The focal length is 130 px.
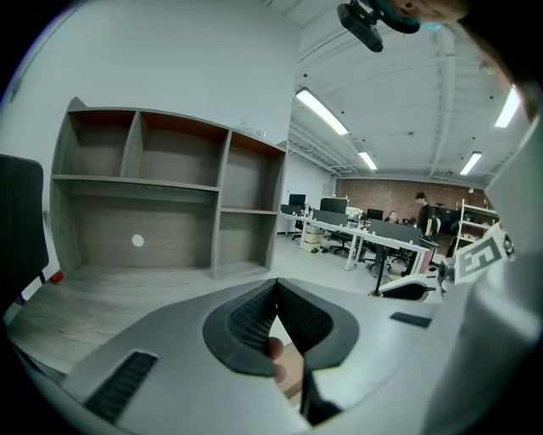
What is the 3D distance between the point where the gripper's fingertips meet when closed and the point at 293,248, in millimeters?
3048

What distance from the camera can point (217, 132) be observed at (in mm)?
402

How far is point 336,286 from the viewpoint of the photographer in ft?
5.152

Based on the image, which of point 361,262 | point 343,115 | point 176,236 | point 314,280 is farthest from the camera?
point 361,262

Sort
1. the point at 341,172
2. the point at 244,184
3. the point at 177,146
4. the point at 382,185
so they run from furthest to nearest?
the point at 341,172 → the point at 382,185 → the point at 244,184 → the point at 177,146

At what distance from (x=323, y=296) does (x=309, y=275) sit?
2.038 meters

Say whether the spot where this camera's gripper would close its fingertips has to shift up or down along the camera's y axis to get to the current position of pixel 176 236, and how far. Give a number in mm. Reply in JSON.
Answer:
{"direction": "down", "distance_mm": 31}

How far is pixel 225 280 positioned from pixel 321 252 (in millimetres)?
2935

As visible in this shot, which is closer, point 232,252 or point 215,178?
point 215,178

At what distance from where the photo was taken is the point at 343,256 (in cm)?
282.4

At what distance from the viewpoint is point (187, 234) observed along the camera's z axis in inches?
18.66

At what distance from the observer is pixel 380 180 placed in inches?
145.03

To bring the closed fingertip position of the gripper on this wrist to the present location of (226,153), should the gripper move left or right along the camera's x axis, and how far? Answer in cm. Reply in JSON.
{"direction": "left", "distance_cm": 16.3}

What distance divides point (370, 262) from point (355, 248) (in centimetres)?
50.3

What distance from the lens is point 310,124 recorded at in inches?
94.23

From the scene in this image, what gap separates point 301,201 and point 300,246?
3.789 feet

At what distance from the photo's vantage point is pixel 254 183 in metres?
0.614

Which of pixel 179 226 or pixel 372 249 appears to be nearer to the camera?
pixel 179 226

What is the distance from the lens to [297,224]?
3.666 m

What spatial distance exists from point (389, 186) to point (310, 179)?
9.459ft

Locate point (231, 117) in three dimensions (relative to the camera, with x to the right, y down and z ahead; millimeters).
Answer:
(-182, -435, 469)

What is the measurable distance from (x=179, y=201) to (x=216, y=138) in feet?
0.960

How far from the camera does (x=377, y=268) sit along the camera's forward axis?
6.176 ft

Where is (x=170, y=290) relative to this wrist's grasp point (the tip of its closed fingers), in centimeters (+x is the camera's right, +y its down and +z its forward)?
(-34.3, 19.2, 21.2)

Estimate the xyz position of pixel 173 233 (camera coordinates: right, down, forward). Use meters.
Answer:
(-0.401, 0.069, 0.441)

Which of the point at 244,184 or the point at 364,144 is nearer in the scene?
the point at 244,184

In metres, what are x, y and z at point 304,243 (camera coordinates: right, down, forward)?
(0.783, 0.677, 3.079)
